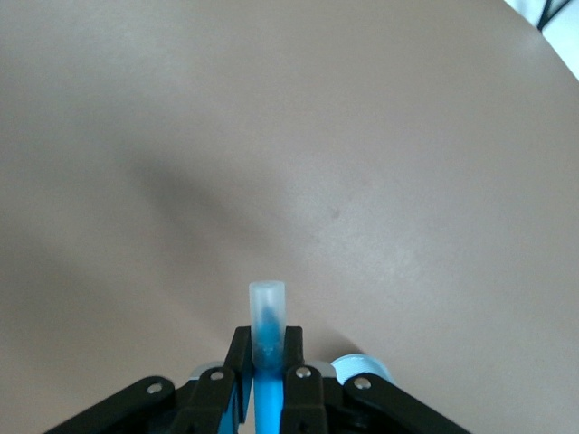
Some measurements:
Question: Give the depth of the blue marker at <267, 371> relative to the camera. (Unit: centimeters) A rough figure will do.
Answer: ~14 cm

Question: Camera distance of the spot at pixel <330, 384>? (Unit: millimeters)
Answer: ~117 mm

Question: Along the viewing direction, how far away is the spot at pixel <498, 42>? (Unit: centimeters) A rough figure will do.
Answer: ~37 cm

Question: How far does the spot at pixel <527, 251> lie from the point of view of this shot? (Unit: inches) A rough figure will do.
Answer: ~15 in

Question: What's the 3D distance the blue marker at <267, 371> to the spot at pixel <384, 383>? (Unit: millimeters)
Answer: ~54 mm

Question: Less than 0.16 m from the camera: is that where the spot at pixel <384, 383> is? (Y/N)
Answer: Y

